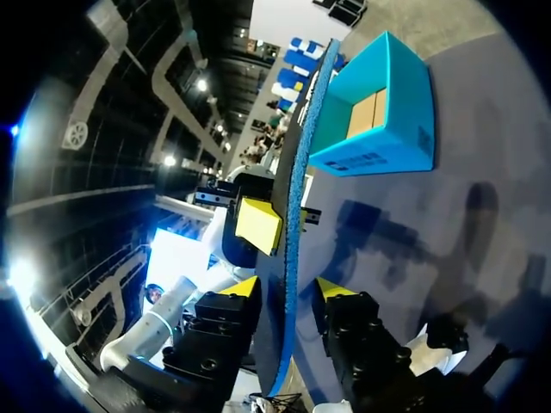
Prompt: quick q: the spot at pixel (387, 222) farther from cam than the spot at pixel (338, 157)? Yes or no?
Response: no

Prompt: If I'm looking through this camera, how far away is the spot at pixel (193, 94)?
Response: 4931 mm

Prompt: Work out how much farther the spot at pixel (164, 174) lies from the camera than the spot at pixel (414, 90) does.
Response: 5078 mm

Prompt: the depth at the spot at pixel (396, 145)?
Response: 234 mm

Prompt: How far away from the viewer does the spot at pixel (396, 319) sit?
Response: 233 mm

